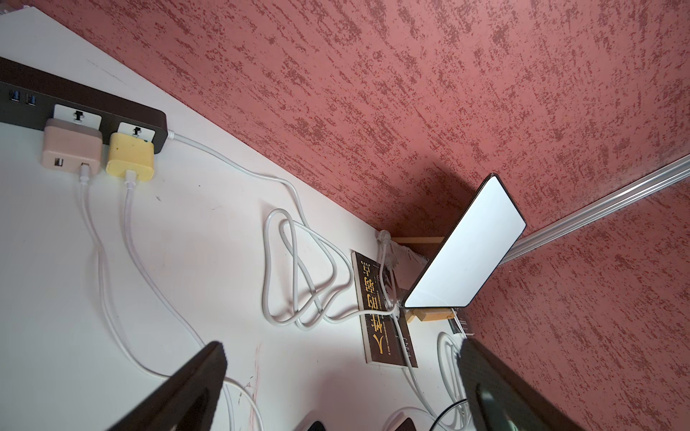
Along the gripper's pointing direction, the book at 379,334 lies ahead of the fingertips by 25.0 centimeters.
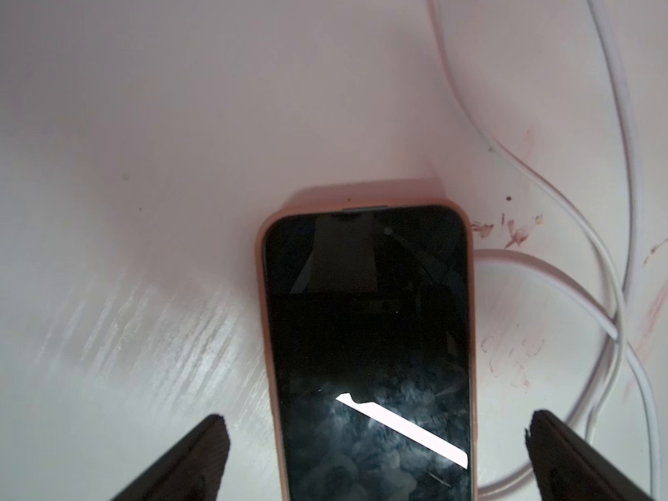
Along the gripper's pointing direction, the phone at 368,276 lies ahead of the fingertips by 3.0 centimeters.
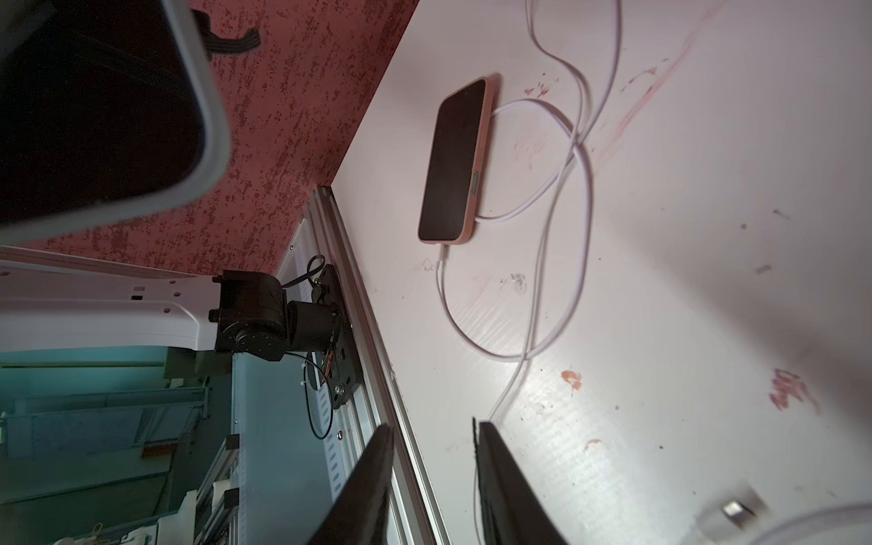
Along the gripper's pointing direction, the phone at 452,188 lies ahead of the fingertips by 23.1 centimeters.
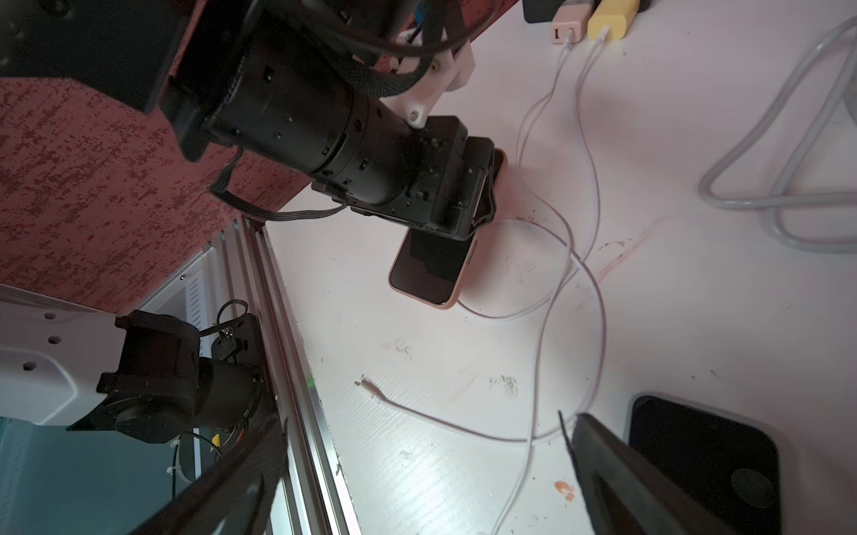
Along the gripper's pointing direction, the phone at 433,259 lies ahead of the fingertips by 17.6 centimeters.
